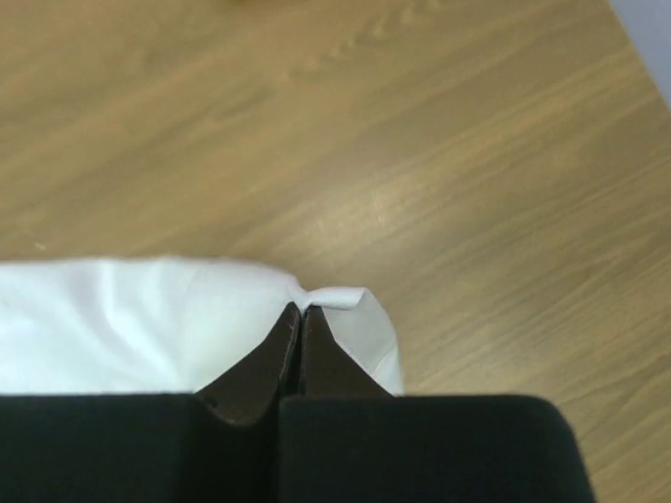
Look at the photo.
How much distance lies between the spot at x=169, y=223 and the spot at x=551, y=395, point to point (cm)? -> About 27.5 centimeters.
Need depth of the spot at x=160, y=267 from the camera. (Unit: cm) -> About 30.6 centimeters.
How far is the spot at x=401, y=44 from where the picture was taken (cm)? -> About 32.5 centimeters.
What distance separates the spot at x=302, y=152 from the camera (cm)? -> About 31.6 centimeters.
Taking 20 centimeters as the threshold, is the spot at x=556, y=317 beyond it from the camera? True or false? -> True.
